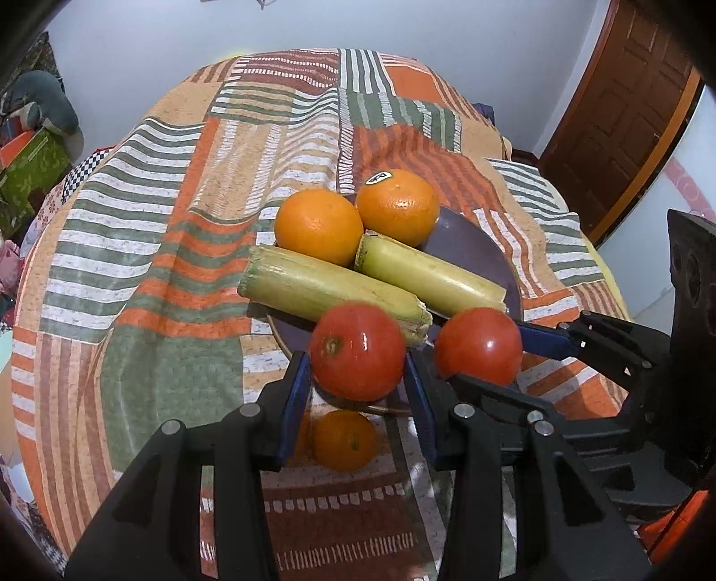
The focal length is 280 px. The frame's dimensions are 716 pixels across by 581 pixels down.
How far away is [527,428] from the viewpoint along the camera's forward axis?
0.066m

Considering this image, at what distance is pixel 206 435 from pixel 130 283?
19.2cm

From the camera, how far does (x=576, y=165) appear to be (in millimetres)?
1376

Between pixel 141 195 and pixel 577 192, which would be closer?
pixel 141 195

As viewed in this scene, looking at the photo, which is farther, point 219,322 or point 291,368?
point 219,322

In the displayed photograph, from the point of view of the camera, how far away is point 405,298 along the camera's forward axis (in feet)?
0.524

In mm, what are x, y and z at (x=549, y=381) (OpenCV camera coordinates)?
(151, 74, 172)

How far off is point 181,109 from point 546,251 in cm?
51.2

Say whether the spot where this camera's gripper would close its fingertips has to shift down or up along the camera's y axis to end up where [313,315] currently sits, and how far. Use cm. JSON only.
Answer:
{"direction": "up", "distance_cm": 2.0}

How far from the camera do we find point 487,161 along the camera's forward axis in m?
0.335

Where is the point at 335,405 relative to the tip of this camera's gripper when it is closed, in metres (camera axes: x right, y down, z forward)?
(-0.013, 0.034, 0.019)

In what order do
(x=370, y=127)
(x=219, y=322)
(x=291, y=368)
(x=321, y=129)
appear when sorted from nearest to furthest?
(x=291, y=368) < (x=219, y=322) < (x=321, y=129) < (x=370, y=127)

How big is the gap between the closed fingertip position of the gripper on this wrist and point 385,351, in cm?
1.9

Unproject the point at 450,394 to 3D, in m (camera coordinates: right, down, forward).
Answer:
(0.031, 0.037, 0.086)

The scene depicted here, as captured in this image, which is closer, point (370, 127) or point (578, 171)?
point (370, 127)

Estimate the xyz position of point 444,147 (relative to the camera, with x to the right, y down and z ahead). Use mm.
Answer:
(135, -224, 382)

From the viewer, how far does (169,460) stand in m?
0.050

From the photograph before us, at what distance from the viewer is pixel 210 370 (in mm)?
150

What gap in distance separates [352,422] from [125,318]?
164 millimetres

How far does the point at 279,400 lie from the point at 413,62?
75.7cm

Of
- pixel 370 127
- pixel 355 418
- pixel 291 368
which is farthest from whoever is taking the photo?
pixel 370 127

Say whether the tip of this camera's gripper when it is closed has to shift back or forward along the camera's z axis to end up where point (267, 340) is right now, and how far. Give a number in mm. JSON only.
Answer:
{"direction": "forward", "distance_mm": 36}

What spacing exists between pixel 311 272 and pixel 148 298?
0.122 m

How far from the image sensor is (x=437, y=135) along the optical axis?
0.375m

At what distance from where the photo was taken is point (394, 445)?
14.0 cm

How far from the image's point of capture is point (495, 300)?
161 mm

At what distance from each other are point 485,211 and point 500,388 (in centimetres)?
21.5
